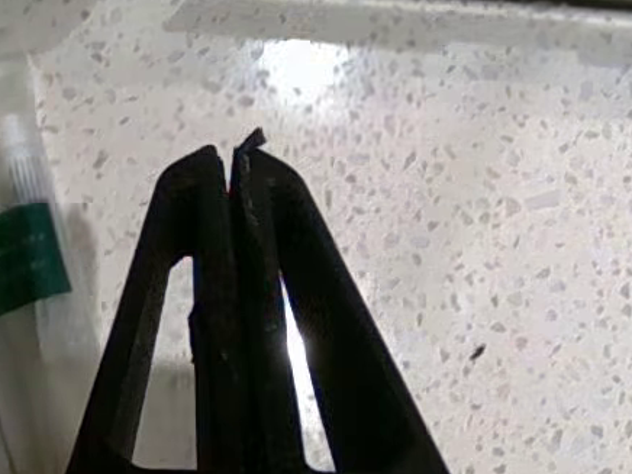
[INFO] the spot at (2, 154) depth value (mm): 268
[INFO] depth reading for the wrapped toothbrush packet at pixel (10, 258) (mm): 264
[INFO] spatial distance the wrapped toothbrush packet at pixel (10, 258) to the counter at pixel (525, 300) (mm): 157
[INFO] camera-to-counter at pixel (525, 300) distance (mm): 305
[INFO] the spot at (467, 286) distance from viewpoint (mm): 302
